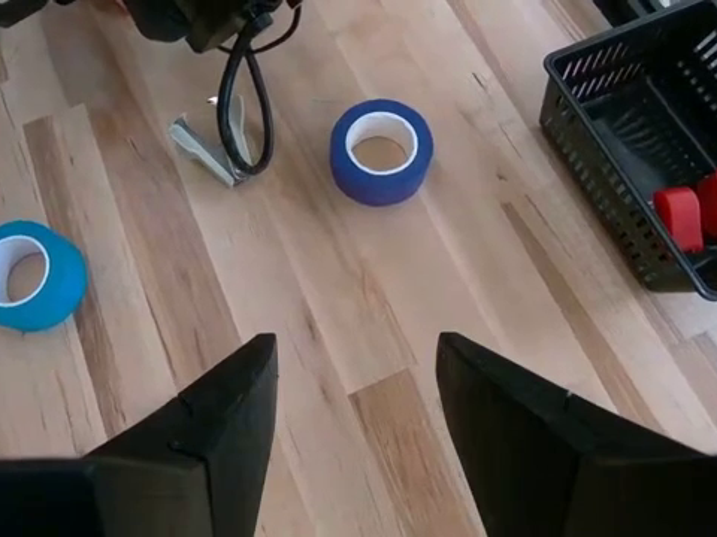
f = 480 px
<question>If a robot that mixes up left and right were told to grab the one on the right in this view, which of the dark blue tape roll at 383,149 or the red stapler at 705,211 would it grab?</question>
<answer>the dark blue tape roll</answer>
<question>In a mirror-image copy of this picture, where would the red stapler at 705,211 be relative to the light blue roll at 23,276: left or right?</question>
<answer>left</answer>
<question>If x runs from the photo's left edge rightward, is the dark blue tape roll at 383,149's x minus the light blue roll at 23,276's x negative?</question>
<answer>no</answer>
